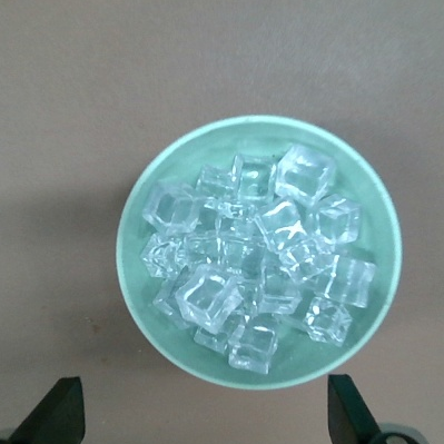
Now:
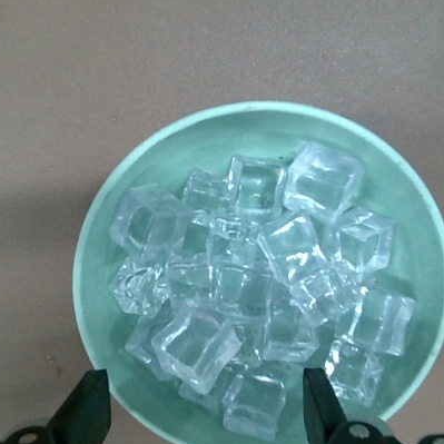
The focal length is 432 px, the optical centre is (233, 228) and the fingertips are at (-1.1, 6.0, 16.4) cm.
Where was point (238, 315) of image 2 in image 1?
[239, 278]
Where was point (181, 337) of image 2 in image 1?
[197, 292]
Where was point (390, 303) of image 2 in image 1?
[354, 266]
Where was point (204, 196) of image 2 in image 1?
[213, 186]
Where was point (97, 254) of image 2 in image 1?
[133, 230]
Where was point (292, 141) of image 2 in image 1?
[281, 143]
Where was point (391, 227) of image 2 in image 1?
[357, 209]
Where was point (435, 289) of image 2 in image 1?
[389, 255]
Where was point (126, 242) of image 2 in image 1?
[154, 220]
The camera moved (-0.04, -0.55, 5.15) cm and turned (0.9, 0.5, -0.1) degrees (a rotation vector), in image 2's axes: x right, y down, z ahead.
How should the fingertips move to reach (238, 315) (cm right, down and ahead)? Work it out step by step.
Same point in image 1: (239, 278)
Lens distortion: small
Corrected for the turn = (239, 278) rotated by (-0.9, -0.5, 0.1) degrees = (235, 285)
Shift in y = 285 - 315 = -30 px
Pixels from centre = 285 - 228 = 57 px
Depth = (focal length * move down - pixels from centre * move ahead) / shift = (432 * (-0.55) - 57 * 5.15) / (-30) = (-237.6 - 293.55) / (-30) = -531.15 / (-30) = 17.7 cm
Right of the camera = (x - centre x) * depth / focal length = (238 - 233) * 17.7 / 432 = 0.2 cm
Down from the camera = (y - centre y) * depth / focal length = (315 - 228) * 17.7 / 432 = 3.6 cm
From the fingertips = (right, down, depth) - fingertips = (0.2, 3.6, 17.7) - (-1.1, 6.0, 16.4) = (1.3, -2.4, 1.3) cm
Would closing now pinch that exact spot? no
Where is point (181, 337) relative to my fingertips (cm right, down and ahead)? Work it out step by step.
Same point in image 1: (197, 292)
Lens distortion: small
Corrected for the turn = (197, 292) rotated by (-0.9, -0.5, 0.1) degrees = (193, 299)
Shift in y = 299 - 337 = -38 px
Pixels from centre = 299 - 228 = 71 px
Depth = (focal length * move down - pixels from centre * move ahead) / shift = (432 * (-0.55) - 71 * 5.15) / (-38) = (-237.6 - 365.65) / (-38) = -603.25 / (-38) = 15.9 cm
Right of the camera = (x - centre x) * depth / focal length = (181 - 233) * 15.9 / 432 = -1.9 cm
Down from the camera = (y - centre y) * depth / focal length = (337 - 228) * 15.9 / 432 = 4.0 cm
From the fingertips = (right, down, depth) - fingertips = (-1.9, 4.0, 15.9) - (-1.1, 6.0, 16.4) = (-0.8, -2.0, -0.5) cm
Would closing now pinch that exact spot? no
